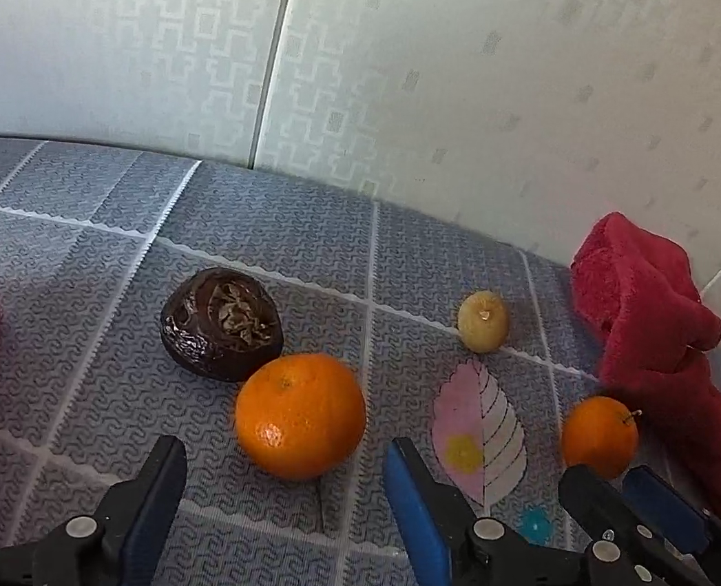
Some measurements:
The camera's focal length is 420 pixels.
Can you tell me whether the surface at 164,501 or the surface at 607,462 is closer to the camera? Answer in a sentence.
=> Between the surface at 164,501 and the surface at 607,462, the lens is nearest to the surface at 164,501.
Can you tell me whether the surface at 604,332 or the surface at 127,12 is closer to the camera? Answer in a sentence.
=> Between the surface at 604,332 and the surface at 127,12, the lens is nearest to the surface at 127,12.
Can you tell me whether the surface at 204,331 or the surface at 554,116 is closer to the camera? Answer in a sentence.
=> Between the surface at 204,331 and the surface at 554,116, the lens is nearest to the surface at 204,331.
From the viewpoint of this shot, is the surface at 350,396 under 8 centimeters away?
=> nope
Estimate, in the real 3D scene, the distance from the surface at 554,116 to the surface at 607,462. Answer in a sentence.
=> In the real scene, the surface at 554,116 and the surface at 607,462 are separated by 18 centimeters, point to point.
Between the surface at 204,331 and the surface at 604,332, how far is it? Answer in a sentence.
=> The 3D distance between the surface at 604,332 and the surface at 204,331 comes to 21 centimeters.
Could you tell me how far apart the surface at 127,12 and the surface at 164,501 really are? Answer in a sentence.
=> The estimated distance from the surface at 164,501 to the surface at 127,12 is 23 centimeters.
